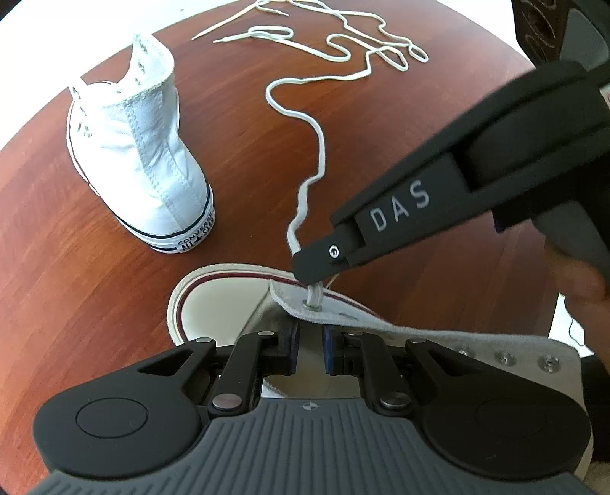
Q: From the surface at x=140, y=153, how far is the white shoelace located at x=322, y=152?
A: about 16.1 cm
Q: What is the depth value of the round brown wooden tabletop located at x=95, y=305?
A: about 15.8 cm
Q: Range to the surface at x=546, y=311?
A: about 21.0 cm
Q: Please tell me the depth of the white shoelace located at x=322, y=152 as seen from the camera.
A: about 23.9 cm
